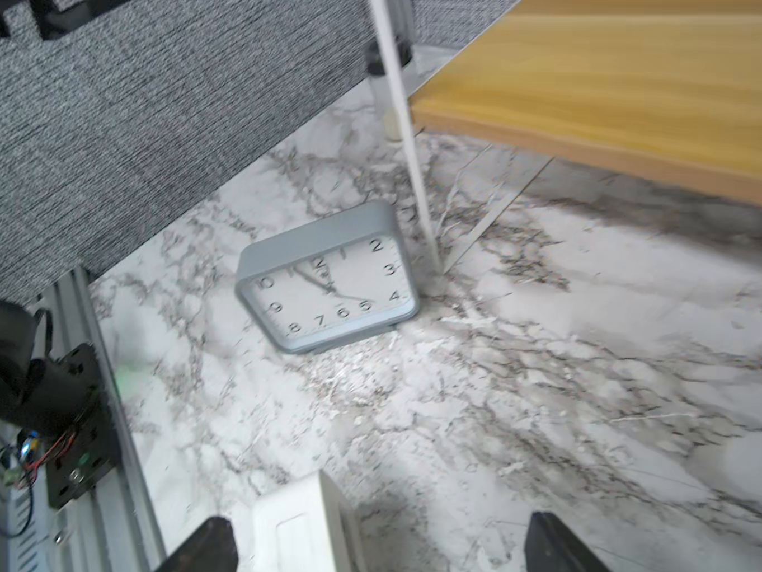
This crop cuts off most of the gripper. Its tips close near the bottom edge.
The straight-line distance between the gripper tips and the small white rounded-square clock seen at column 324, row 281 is 254 millimetres.
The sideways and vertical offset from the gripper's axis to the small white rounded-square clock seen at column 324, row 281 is 52 millimetres left and 26 millimetres down.
